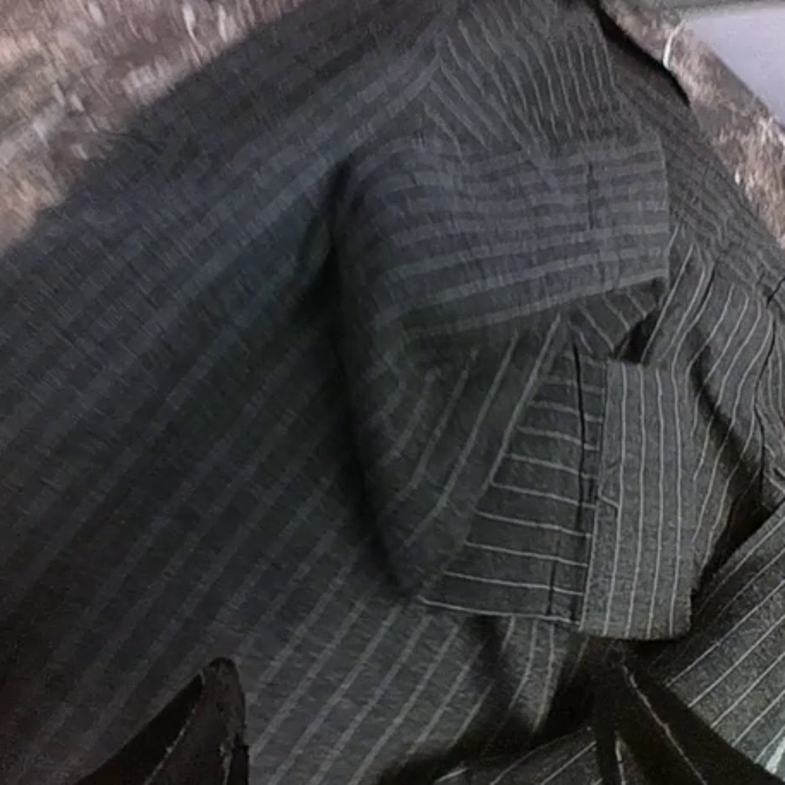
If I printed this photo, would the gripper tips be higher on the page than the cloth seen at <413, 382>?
no
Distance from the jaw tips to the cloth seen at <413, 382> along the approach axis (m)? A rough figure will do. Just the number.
0.11
